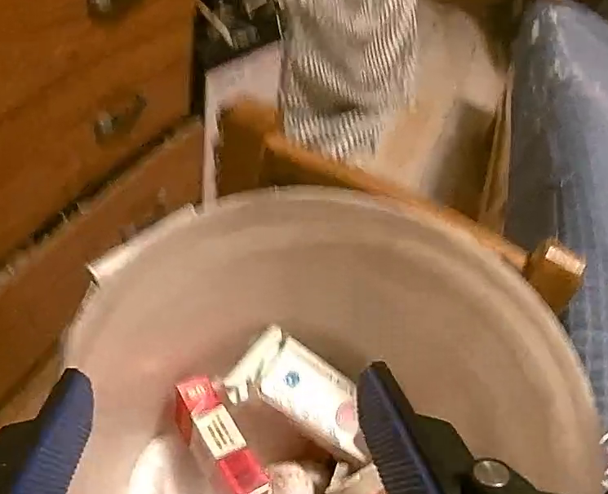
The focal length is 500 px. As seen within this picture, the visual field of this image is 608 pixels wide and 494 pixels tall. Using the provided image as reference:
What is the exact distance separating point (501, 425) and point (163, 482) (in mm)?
205

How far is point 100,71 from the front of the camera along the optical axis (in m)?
0.558

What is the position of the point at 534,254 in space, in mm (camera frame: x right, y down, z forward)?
(139, 4, 279)

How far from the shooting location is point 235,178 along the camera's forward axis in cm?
33.2

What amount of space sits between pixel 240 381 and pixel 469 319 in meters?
0.138

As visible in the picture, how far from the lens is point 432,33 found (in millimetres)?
2034

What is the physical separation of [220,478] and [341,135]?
1027 millimetres

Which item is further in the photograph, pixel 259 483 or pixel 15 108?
pixel 15 108

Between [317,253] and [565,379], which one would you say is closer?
[565,379]

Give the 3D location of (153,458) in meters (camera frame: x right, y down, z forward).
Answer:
(-0.092, 0.134, 0.287)

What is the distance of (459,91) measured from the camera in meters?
1.669

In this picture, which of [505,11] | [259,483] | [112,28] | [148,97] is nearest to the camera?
[259,483]

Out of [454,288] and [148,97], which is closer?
[454,288]

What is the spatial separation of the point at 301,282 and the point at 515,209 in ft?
1.053

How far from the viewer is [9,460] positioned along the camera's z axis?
0.073 metres

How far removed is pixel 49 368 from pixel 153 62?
483mm

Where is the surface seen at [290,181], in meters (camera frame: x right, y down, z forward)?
(-0.008, -0.043, 0.330)

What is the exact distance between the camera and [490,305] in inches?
9.96

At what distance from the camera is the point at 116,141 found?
2.137 ft

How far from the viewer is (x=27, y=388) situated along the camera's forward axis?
0.644 meters

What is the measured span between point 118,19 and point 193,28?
0.204 meters

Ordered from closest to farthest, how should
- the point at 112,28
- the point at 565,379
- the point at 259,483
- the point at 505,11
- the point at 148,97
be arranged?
the point at 565,379
the point at 259,483
the point at 112,28
the point at 148,97
the point at 505,11

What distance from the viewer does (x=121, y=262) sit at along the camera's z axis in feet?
0.681
